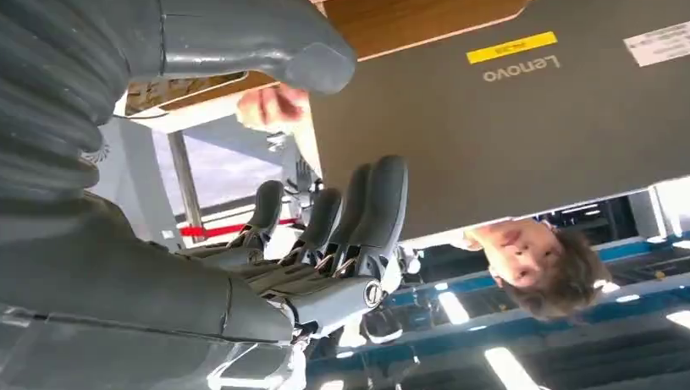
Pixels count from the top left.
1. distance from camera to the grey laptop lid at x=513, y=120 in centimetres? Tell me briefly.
It's about 29 centimetres away.
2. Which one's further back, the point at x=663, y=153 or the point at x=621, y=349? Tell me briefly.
The point at x=621, y=349 sits farther back.
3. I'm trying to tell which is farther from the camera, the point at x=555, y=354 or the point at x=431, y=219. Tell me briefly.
The point at x=555, y=354 is more distant.
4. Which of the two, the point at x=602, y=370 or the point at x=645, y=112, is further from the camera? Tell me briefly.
It's the point at x=602, y=370.
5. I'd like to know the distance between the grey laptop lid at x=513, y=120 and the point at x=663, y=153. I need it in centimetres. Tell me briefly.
It comes to 11 centimetres.
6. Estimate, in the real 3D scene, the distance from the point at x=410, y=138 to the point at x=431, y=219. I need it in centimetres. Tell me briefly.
I get 7 centimetres.
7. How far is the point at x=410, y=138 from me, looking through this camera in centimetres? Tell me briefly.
Estimated at 29 centimetres.
